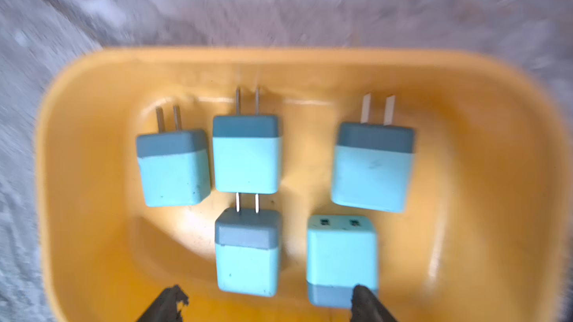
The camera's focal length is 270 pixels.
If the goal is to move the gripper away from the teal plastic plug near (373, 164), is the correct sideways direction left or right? Left
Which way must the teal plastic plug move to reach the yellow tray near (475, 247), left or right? Right
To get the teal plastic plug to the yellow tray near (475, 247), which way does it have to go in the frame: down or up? Down
